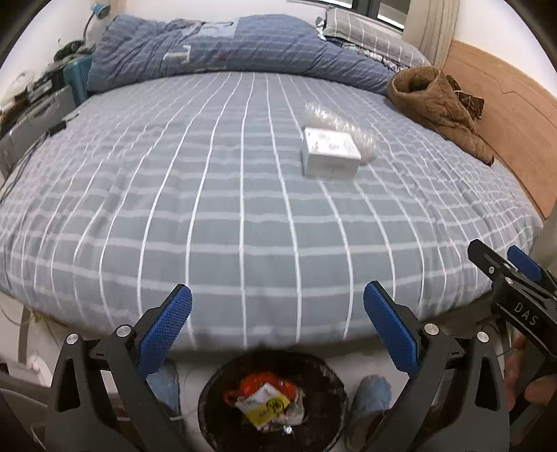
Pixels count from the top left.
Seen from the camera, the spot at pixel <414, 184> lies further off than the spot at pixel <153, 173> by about 6 cm.
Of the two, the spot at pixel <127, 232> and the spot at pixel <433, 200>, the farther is the spot at pixel <433, 200>.
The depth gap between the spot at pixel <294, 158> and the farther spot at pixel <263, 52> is 35 cm.
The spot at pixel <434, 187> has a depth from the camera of 31 cm.
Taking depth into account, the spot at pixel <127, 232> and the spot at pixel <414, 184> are 41 cm apart.
